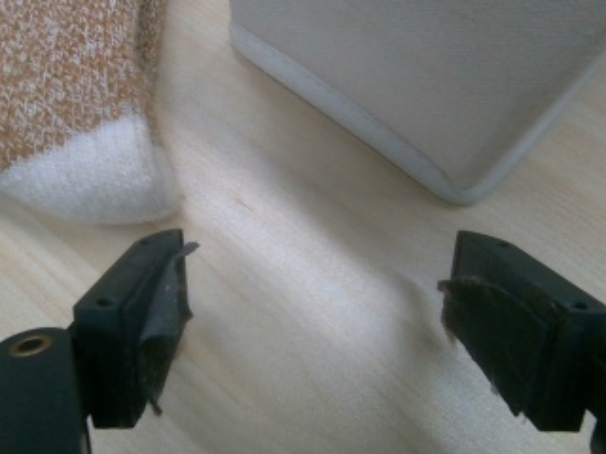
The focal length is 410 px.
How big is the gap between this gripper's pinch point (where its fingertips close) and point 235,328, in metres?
0.031

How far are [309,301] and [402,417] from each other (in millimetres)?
38

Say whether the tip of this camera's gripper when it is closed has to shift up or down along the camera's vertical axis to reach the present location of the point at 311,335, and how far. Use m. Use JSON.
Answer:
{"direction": "down", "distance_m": 0.024}

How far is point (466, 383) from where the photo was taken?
11.3 cm

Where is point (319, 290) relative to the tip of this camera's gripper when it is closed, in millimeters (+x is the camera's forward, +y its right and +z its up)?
(7, 2, -12)

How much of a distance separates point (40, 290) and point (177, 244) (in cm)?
5.8

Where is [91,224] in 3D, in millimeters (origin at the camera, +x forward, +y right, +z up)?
(123, -65, 1)

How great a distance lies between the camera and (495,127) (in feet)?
0.322

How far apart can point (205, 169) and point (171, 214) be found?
1.9 cm

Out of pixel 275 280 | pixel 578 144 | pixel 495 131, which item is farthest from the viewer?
pixel 578 144

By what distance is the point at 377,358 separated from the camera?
0.374 feet

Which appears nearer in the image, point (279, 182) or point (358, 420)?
point (358, 420)

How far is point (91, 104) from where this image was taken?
0.340 feet

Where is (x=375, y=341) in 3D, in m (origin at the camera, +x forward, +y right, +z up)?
(0.116, 0.020, -0.032)

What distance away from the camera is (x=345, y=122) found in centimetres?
13.5

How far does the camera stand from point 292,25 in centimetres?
12.2

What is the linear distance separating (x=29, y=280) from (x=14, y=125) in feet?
0.146

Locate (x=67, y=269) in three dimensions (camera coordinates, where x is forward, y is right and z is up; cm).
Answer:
(11.8, -7.0, -1.3)

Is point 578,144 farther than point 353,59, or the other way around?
point 578,144

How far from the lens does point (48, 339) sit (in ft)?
0.197

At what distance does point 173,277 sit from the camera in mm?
82

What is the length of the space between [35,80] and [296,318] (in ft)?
0.317

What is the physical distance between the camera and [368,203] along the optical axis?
0.431 feet

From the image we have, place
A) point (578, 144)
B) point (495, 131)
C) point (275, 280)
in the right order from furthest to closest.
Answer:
point (578, 144) > point (275, 280) > point (495, 131)

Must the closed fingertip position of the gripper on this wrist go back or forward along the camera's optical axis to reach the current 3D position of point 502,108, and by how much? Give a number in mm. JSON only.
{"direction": "back", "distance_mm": 19}

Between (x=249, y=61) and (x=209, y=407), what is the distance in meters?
0.117

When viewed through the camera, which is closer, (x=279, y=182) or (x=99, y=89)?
(x=99, y=89)
